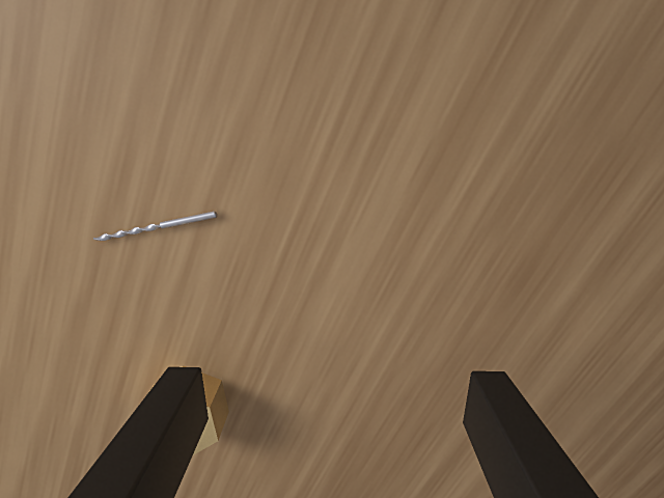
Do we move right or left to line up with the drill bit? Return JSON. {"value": "left"}
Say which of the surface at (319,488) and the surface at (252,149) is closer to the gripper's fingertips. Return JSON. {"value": "surface at (252,149)"}
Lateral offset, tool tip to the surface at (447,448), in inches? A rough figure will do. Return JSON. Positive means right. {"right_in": 3}
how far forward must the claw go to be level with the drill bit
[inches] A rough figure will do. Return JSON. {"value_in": 3}
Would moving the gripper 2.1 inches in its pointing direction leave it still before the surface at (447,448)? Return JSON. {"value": true}
